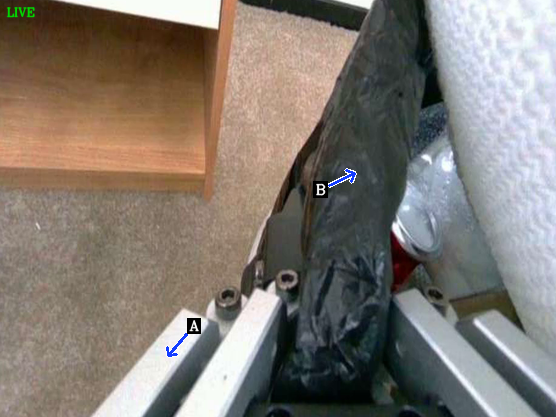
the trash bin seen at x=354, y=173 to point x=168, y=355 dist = 6 centimetres
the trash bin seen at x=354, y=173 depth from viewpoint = 8 centimetres
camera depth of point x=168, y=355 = 7 centimetres
